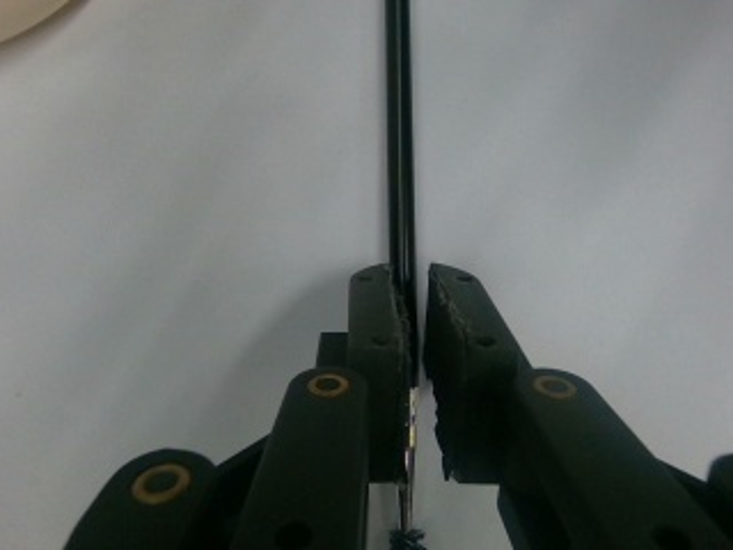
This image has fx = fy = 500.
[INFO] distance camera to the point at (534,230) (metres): 0.114
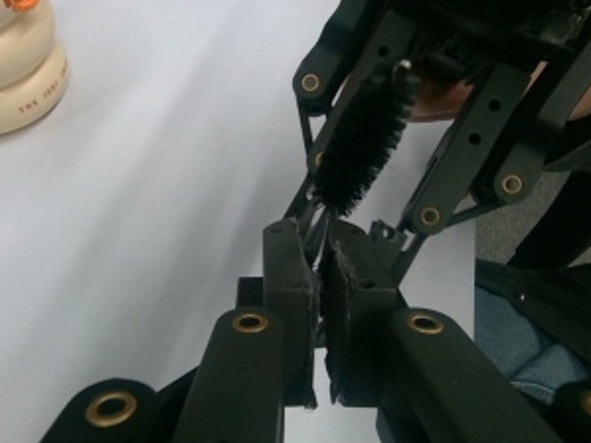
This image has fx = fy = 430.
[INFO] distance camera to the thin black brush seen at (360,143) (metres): 0.095
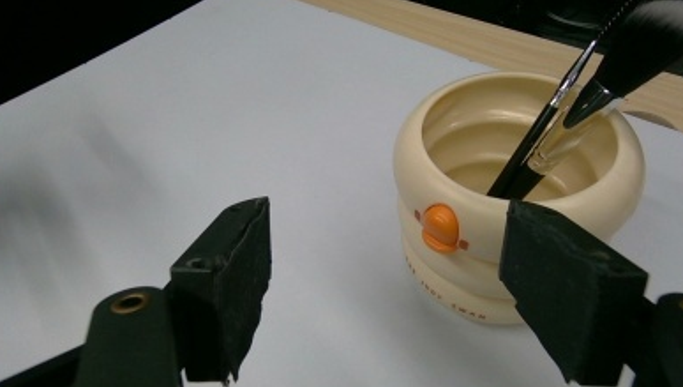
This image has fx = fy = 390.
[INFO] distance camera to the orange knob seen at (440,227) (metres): 0.149
